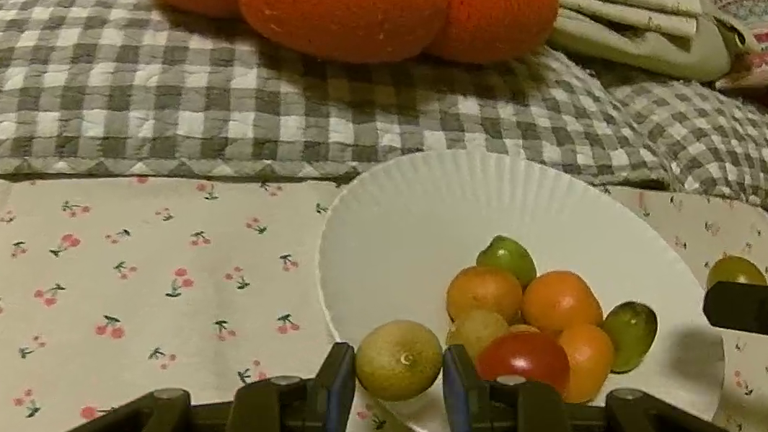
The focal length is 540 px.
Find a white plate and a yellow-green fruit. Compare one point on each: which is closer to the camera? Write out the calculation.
White plate: pixel (416, 218), depth ≈ 29.1 cm
Yellow-green fruit: pixel (400, 355), depth ≈ 15.2 cm
Comparison: 15.2 < 29.1
Answer: yellow-green fruit
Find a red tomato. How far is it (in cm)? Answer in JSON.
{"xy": [533, 355], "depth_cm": 20.1}
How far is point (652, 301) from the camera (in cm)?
27.9
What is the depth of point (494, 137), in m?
0.370
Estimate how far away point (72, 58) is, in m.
0.284
